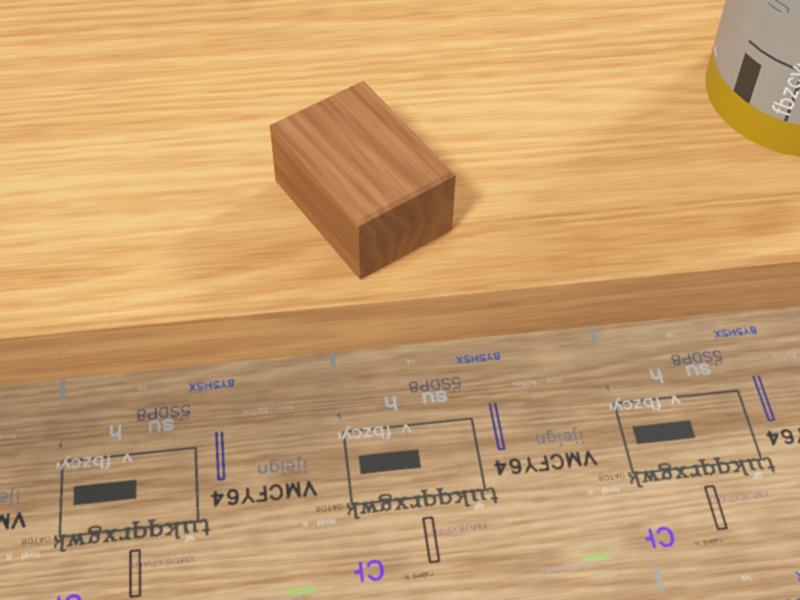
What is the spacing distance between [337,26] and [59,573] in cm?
95.2

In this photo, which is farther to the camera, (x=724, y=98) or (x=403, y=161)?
(x=724, y=98)

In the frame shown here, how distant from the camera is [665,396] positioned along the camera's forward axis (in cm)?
142.0

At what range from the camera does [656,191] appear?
1.411ft

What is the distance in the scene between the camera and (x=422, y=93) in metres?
0.46

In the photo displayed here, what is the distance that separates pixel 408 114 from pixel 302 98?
40 millimetres

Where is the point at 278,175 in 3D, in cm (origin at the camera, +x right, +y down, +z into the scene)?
(-4.1, -4.2, 42.4)

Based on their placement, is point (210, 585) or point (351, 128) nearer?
point (351, 128)

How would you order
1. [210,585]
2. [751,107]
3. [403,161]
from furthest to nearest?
1. [210,585]
2. [751,107]
3. [403,161]

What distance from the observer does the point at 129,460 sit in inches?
53.69

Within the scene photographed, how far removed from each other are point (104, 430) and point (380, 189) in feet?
3.49

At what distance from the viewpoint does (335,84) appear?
460 millimetres

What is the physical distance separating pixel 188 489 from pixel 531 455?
1.235 feet

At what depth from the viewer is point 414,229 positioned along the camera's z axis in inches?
15.85

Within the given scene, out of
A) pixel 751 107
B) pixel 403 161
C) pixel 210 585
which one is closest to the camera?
pixel 403 161

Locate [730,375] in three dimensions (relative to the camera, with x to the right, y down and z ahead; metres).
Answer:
(0.382, 0.087, 1.438)

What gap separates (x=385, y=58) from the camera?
46.8 centimetres

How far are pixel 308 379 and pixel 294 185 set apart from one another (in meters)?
1.02

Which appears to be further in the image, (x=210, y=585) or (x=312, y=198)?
(x=210, y=585)

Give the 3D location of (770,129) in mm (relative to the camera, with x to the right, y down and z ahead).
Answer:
(130, -60, 436)

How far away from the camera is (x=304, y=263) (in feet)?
1.34

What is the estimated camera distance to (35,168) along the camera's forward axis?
17.06 inches
